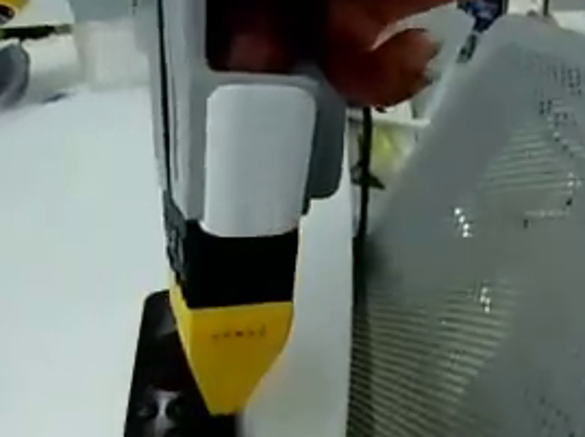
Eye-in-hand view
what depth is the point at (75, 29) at 524 mm.
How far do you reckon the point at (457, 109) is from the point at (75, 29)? 502 mm.
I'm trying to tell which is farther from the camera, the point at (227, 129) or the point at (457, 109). The point at (457, 109).
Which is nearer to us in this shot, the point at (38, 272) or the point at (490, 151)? The point at (490, 151).
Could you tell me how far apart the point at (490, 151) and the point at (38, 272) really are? 236 mm.
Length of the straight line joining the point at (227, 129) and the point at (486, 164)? 147 mm.
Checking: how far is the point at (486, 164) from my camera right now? 194 mm.
